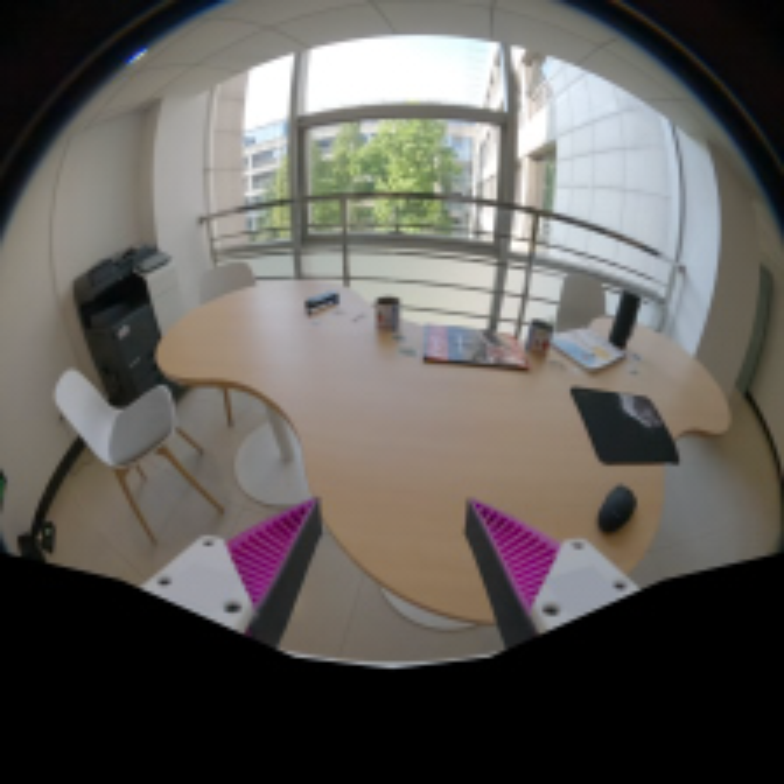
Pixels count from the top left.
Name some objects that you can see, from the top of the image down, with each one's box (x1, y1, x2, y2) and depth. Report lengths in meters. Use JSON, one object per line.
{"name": "white chair", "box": [200, 262, 256, 424], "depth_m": 1.525}
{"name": "white chair", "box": [556, 273, 606, 332], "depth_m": 1.459}
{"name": "black cylindrical speaker", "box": [609, 290, 640, 350], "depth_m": 0.792}
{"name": "mug", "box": [374, 298, 399, 332], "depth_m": 0.846}
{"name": "mug", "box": [525, 318, 553, 354], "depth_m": 0.750}
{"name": "magazine", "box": [424, 326, 528, 371], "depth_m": 0.816}
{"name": "magazine", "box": [553, 329, 626, 371], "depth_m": 0.807}
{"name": "black mouse pad", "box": [570, 388, 679, 466], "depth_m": 0.549}
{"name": "black computer mouse", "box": [598, 486, 637, 532], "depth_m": 0.357}

